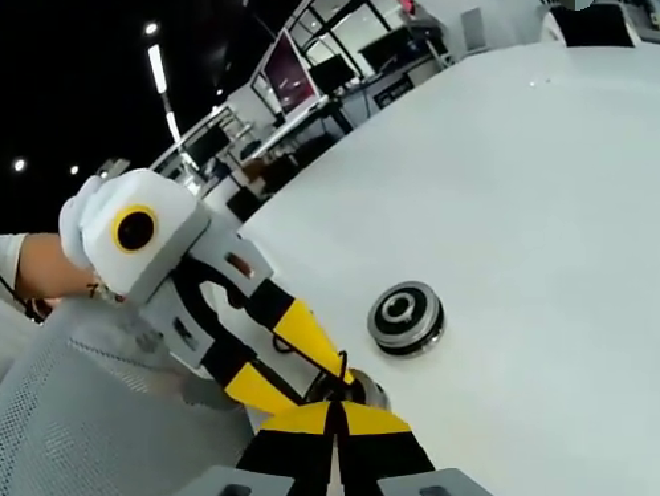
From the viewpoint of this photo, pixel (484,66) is 56.7 cm away.
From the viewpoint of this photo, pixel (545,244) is 13.4 cm away.
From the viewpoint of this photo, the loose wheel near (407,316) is 13.8 cm away.
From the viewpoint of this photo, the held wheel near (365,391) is 12.2 cm away.
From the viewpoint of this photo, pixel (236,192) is 354.5 cm away.
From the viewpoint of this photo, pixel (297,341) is 13.3 cm away.
